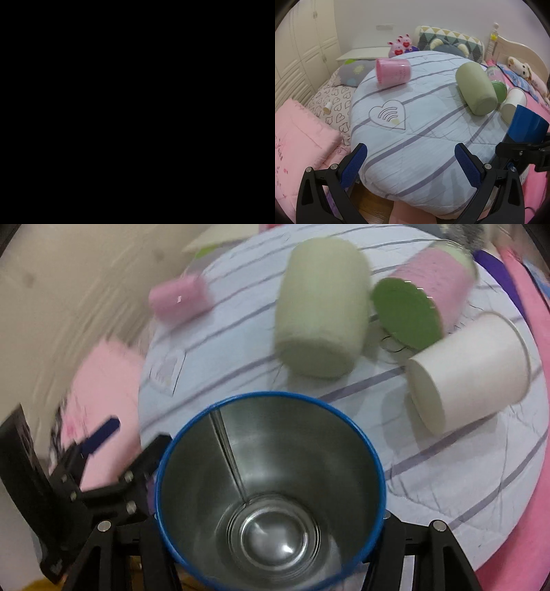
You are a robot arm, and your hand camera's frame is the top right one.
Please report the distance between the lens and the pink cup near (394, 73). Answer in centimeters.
19.1
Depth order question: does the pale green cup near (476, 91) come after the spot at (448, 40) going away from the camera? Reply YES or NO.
NO.
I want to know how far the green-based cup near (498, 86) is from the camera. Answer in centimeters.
18.0
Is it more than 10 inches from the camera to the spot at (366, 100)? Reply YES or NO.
NO.
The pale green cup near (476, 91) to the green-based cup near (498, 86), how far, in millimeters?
93
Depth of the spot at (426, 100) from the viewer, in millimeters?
203
